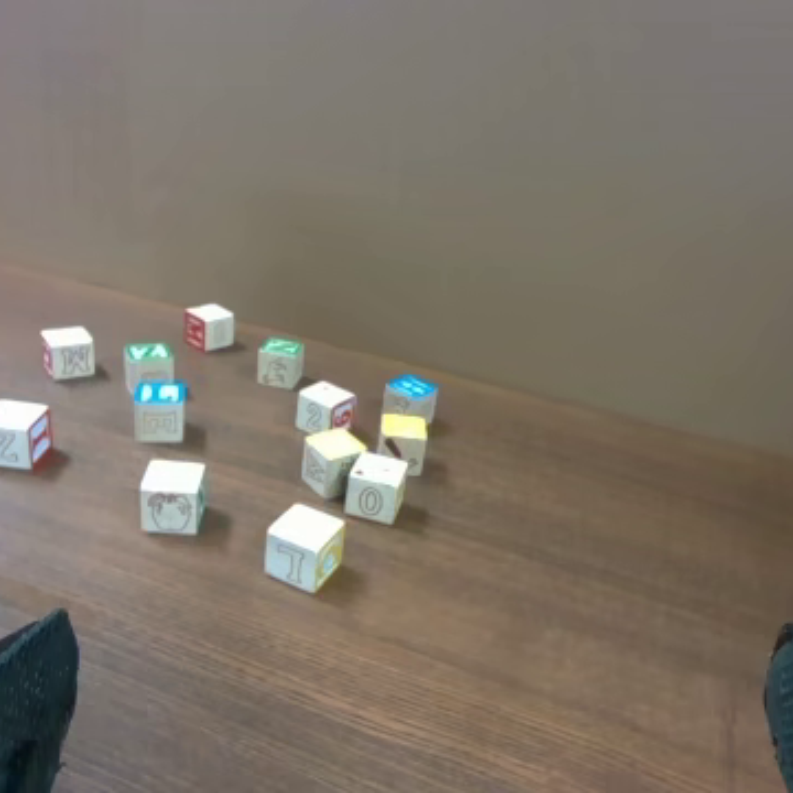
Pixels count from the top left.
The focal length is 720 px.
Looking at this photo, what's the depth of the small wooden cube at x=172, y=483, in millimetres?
~385 mm.
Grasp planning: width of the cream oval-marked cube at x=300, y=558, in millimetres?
~41 mm.
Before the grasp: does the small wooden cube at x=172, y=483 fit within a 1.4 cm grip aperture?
No.
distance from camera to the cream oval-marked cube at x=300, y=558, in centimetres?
~35.9 cm.
